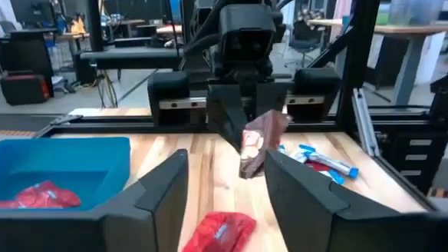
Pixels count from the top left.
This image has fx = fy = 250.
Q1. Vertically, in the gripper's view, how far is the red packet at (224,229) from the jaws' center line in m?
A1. 0.195 m down.

